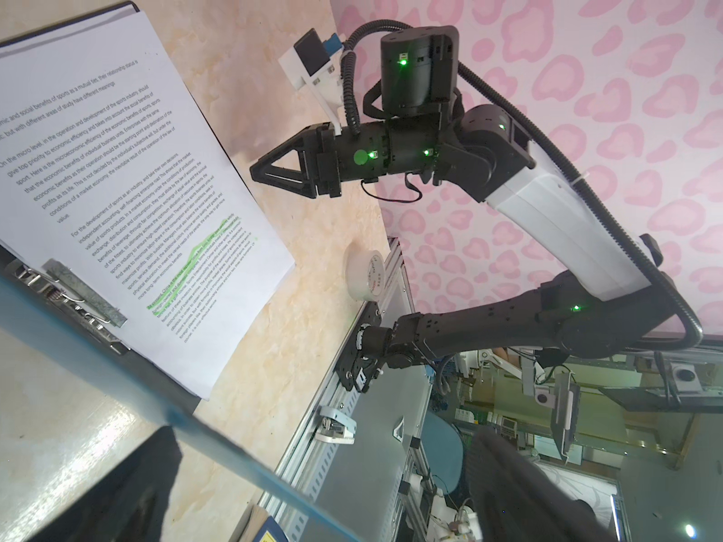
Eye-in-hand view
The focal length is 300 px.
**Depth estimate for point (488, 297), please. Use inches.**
Around 34.6 in.

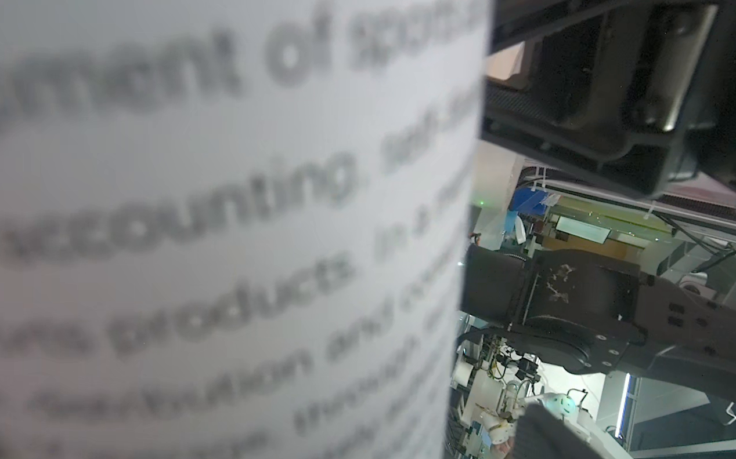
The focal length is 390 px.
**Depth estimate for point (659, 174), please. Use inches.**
Around 4.6 in.

